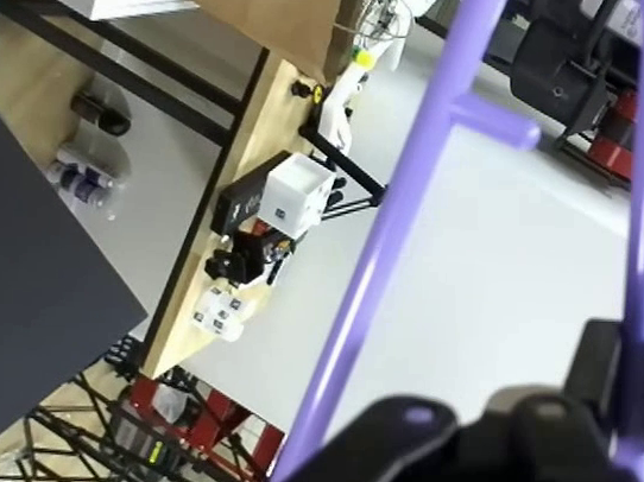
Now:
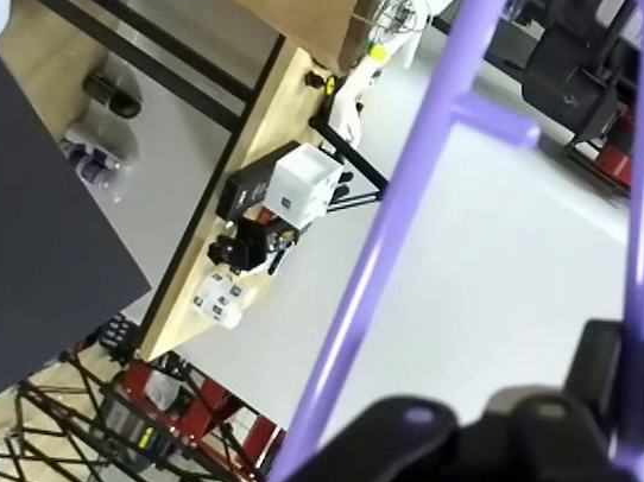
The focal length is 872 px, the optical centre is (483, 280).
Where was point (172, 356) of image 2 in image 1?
[177, 370]
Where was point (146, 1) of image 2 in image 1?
[128, 21]
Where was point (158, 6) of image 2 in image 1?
[141, 25]
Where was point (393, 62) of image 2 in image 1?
[379, 66]
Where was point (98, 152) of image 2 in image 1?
[90, 171]
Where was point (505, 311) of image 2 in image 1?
[506, 308]
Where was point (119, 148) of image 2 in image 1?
[111, 166]
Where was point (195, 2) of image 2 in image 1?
[176, 20]
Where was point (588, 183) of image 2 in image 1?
[583, 176]
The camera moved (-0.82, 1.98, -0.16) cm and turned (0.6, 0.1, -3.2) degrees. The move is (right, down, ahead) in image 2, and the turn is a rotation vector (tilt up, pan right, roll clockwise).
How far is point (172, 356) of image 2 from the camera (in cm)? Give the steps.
In image 1: (177, 370)
Lens distortion: small
With the camera's turn undone = (177, 370) rotated by (-0.6, -0.1, 3.2) degrees = (170, 362)
Disparity in y = 362 - 356 = 6 px, too small to triangulate
Depth by eye: about 307.6 cm
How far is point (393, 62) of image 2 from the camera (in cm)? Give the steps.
In image 1: (379, 66)
Lens distortion: small
With the camera's turn undone = (379, 66) rotated by (-0.6, -0.1, 3.2) degrees = (390, 70)
Disparity in y = 70 - 62 = 8 px, too small to triangulate
Depth by eye: about 229.3 cm
